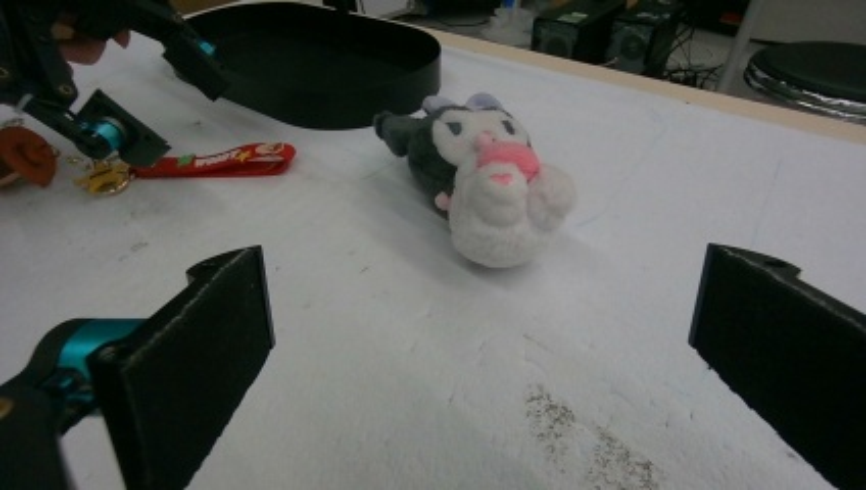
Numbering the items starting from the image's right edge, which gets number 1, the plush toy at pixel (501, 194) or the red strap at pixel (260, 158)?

The plush toy

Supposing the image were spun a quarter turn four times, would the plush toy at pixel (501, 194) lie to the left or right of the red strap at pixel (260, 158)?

Right

